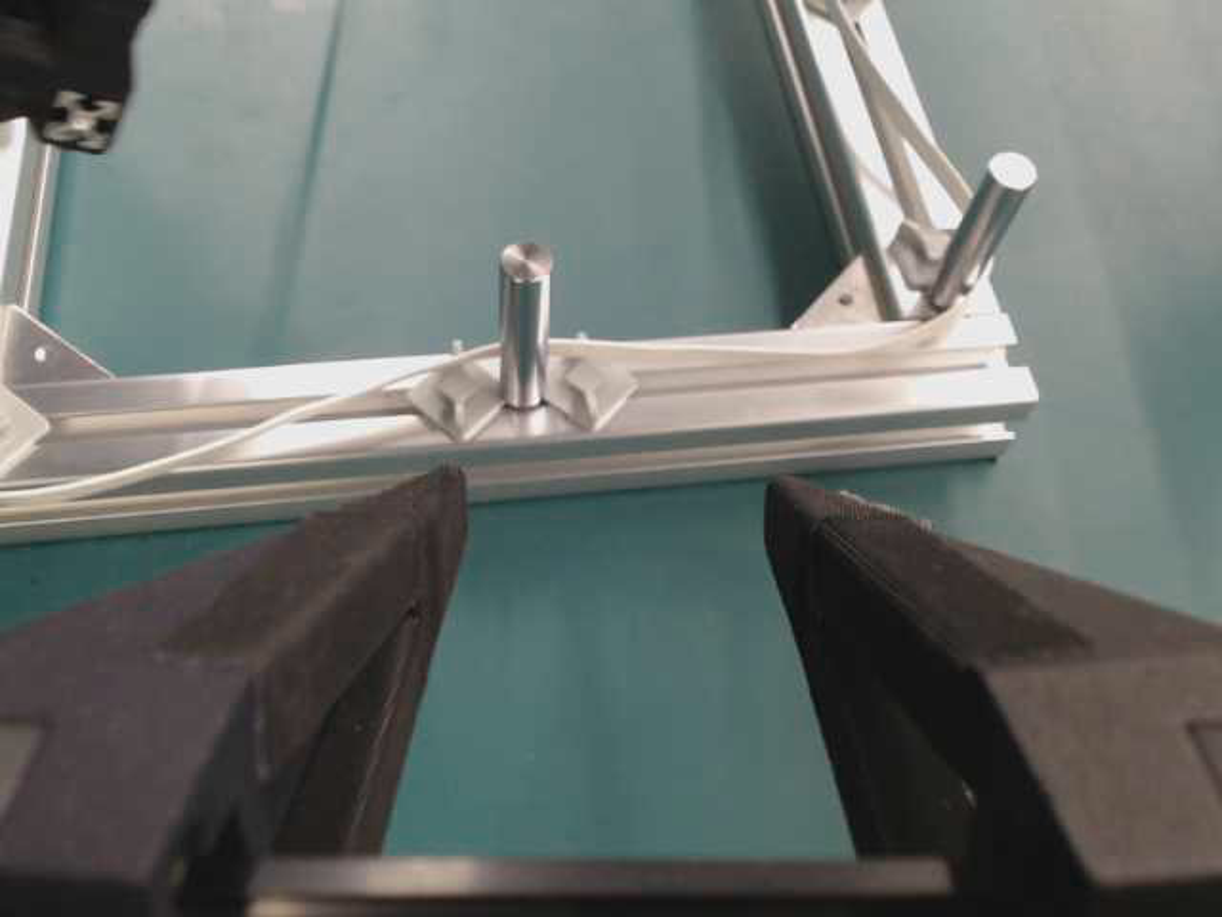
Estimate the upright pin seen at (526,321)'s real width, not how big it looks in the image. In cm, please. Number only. 1.1
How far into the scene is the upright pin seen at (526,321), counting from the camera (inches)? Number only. 11.3
